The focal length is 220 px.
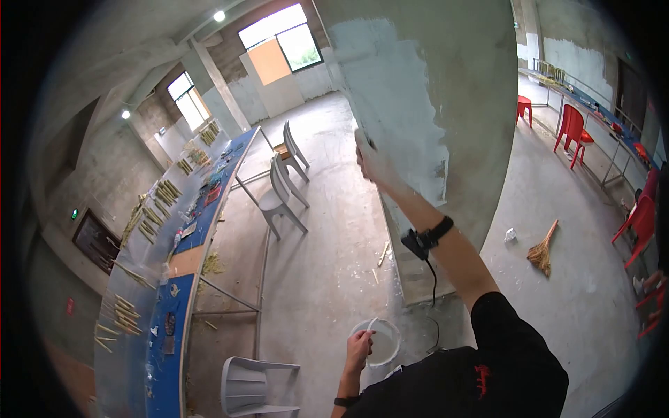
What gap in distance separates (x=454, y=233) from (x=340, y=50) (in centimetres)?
42.0

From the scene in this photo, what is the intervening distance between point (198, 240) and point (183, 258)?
8.01 inches

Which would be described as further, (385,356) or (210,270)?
(210,270)

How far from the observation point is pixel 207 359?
1590mm

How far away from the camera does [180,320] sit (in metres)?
0.958

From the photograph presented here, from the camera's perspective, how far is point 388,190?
376 millimetres

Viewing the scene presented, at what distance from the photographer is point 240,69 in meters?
4.586

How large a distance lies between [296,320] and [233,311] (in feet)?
2.673

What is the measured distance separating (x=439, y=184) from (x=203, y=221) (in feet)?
6.106

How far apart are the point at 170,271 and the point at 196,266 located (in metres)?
0.415

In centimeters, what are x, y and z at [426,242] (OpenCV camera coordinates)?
(14.8, 3.9, 37.5)

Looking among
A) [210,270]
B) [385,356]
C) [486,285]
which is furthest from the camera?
[210,270]

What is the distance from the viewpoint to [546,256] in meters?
1.241

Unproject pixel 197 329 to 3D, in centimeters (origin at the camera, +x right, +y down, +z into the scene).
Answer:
(-175.2, 127.7, 183.0)

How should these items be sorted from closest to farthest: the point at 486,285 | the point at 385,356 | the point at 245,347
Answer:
the point at 486,285, the point at 385,356, the point at 245,347

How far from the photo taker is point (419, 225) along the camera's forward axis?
0.379 metres

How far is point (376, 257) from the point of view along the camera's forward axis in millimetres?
1844

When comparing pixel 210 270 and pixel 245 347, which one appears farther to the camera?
pixel 210 270

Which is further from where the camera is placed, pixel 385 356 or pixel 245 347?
pixel 245 347

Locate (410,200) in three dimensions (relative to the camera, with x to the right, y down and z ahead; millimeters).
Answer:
(116, -37, 373)

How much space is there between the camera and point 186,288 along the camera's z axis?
44.84 inches

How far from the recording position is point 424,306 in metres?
1.451

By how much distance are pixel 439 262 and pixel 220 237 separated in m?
3.135
